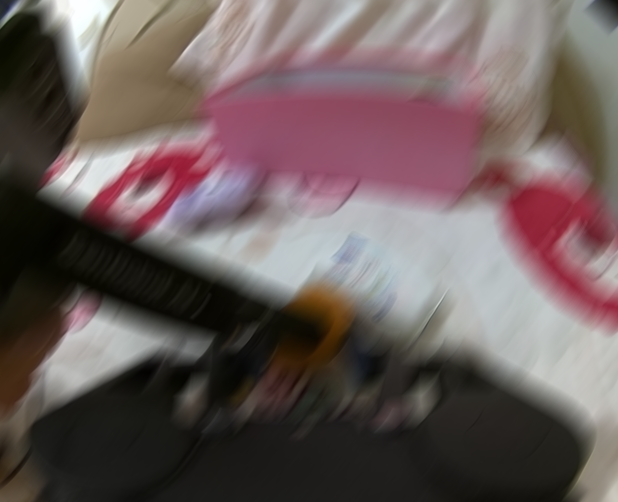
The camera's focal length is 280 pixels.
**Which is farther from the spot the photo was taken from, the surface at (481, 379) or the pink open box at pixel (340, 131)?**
The pink open box at pixel (340, 131)

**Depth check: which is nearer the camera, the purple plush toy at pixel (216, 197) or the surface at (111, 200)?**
The purple plush toy at pixel (216, 197)

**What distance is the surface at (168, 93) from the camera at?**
47.4 centimeters

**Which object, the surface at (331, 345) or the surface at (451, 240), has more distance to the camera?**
The surface at (451, 240)

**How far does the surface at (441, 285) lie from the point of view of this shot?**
19.9 centimeters

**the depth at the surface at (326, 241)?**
24.7 centimeters

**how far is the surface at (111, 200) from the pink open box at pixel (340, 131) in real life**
35.9 centimeters

